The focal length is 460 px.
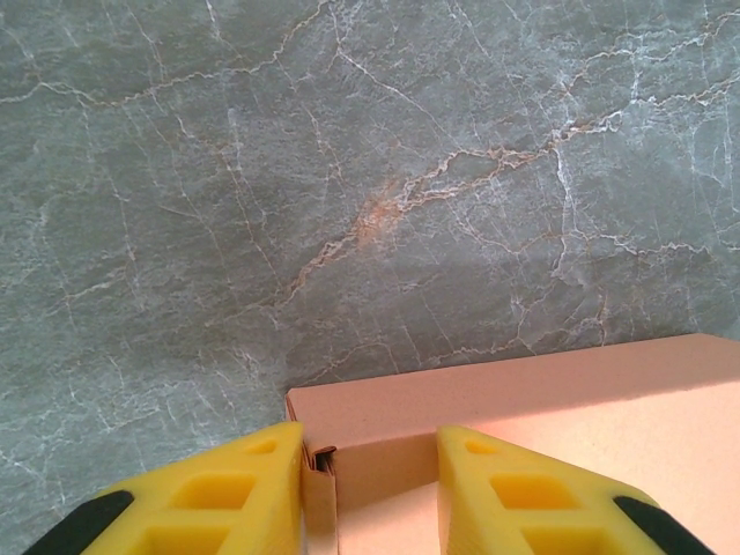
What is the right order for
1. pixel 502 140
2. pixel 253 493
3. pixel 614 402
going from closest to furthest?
pixel 253 493
pixel 614 402
pixel 502 140

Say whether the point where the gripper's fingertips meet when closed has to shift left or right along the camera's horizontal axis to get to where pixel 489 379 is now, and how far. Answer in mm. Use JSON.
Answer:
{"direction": "right", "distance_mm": 33}

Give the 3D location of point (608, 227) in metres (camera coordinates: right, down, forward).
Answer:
(0.080, -0.017, 0.148)

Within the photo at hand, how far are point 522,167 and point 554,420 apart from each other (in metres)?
0.075

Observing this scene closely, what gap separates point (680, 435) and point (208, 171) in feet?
0.439

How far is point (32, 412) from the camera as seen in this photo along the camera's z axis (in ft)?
0.353

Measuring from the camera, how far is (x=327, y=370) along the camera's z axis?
0.417 ft

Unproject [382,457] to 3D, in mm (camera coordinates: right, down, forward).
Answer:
(3, 35, 88)

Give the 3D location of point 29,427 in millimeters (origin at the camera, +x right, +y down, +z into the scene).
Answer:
(-80, 36, 108)

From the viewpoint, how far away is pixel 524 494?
0.235ft

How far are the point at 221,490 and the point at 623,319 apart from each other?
0.140 meters

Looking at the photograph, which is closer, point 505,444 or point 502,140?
point 505,444

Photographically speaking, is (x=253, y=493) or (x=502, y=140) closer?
(x=253, y=493)

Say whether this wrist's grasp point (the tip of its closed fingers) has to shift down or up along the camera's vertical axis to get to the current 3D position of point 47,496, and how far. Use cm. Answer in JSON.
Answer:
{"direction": "down", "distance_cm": 1.9}

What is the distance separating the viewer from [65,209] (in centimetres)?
10.5

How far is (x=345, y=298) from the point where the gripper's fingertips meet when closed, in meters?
0.044

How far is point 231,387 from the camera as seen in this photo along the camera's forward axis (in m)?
0.120

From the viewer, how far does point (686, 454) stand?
0.113 m

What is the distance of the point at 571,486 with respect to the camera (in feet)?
0.217

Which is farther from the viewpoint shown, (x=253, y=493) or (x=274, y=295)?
(x=274, y=295)

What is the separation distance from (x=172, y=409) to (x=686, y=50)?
0.193 meters

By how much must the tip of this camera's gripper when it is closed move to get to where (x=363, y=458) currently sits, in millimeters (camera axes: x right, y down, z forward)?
(-1, 0, -7)

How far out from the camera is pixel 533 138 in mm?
137

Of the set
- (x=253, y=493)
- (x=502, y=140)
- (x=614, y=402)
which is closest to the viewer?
(x=253, y=493)

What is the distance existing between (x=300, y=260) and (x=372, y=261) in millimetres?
20

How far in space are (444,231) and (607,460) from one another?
0.233 feet

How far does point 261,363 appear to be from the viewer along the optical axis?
12.2 cm
